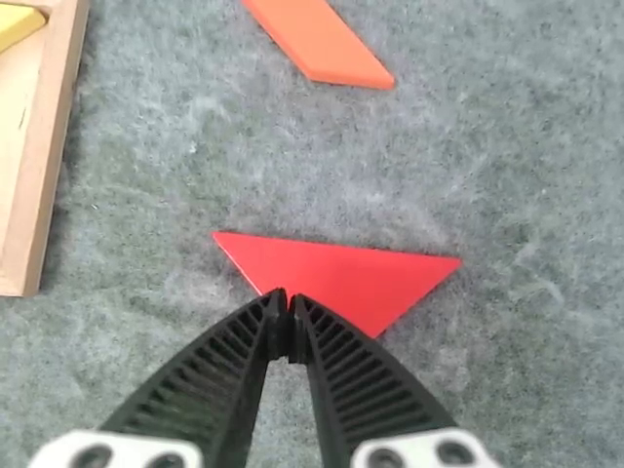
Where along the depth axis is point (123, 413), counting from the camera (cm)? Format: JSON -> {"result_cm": 8.0}
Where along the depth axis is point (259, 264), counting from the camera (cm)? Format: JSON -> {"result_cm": 16.2}
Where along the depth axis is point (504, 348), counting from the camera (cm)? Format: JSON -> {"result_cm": 17.1}
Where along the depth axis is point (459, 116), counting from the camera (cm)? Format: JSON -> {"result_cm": 18.7}
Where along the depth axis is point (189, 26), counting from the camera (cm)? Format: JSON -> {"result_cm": 18.6}
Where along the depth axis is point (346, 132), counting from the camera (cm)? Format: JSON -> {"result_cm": 18.2}
